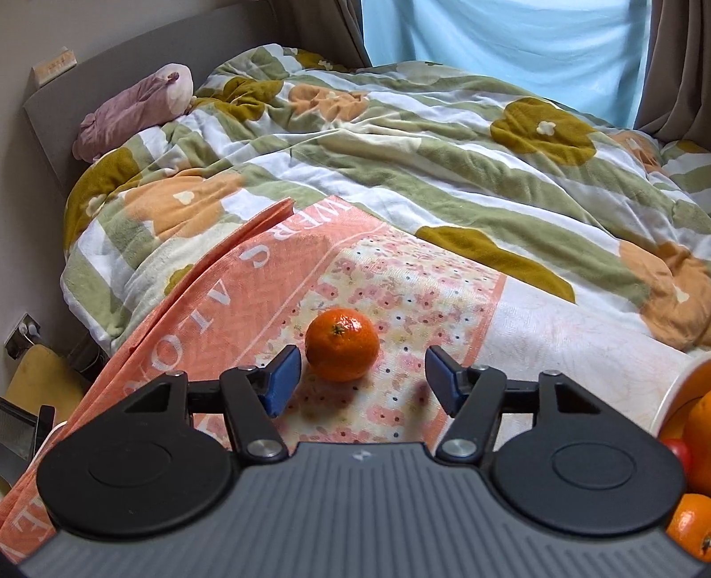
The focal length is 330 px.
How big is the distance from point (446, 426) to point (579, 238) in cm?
44.1

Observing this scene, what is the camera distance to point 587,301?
37.9cm

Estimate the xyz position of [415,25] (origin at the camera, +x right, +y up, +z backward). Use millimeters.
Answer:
(234, 1033, -1085)

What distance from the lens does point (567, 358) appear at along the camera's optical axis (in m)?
0.160

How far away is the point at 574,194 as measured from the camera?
0.529m

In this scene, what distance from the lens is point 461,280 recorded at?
0.212 meters

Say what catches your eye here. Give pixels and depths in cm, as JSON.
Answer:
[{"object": "pink plush toy", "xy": [134, 107], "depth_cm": 68.2}, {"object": "small mandarin", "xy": [342, 344], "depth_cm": 15.1}, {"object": "orange floral cloth", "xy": [400, 288], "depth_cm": 20.4}]

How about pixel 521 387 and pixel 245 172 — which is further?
pixel 245 172

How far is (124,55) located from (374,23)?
102.8cm

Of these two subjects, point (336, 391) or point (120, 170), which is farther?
point (120, 170)

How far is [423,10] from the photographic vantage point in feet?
3.326

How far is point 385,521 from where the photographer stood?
39 millimetres

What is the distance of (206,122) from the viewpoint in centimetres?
74.1

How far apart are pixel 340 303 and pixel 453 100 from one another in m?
0.835

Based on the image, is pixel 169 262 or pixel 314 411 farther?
pixel 169 262

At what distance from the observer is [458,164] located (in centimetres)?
59.9

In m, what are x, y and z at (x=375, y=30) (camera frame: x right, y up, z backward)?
(0.072, 1.075, -1.176)

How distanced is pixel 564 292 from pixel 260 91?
912 mm
